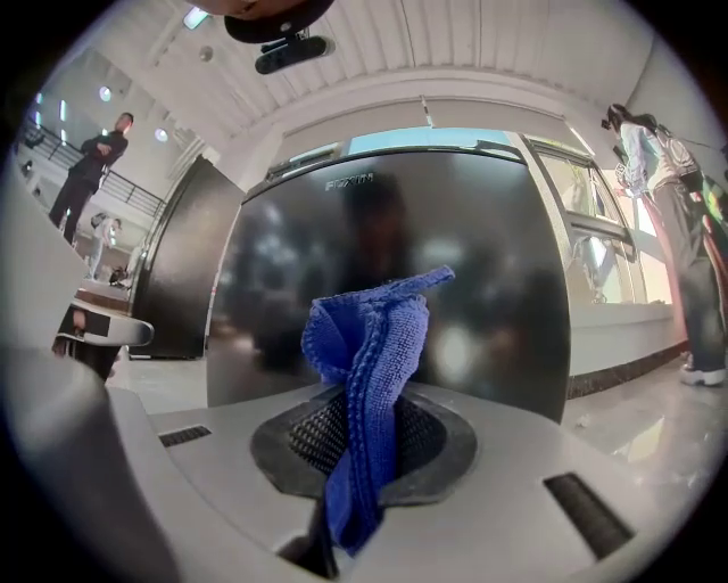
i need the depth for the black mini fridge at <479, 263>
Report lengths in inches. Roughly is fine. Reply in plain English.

The black mini fridge at <479, 263> sits 4 inches from the camera.

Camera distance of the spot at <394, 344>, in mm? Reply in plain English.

The spot at <394, 344> appears at a camera distance of 77 millimetres.

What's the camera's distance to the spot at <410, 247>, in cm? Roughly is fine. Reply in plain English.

The spot at <410, 247> has a depth from the camera of 13 centimetres.

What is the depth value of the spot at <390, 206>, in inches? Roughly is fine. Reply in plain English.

Looking through the camera, the spot at <390, 206> is about 5 inches away.

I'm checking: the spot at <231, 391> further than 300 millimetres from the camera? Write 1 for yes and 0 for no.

0

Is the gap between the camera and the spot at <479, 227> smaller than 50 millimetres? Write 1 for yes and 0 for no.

0

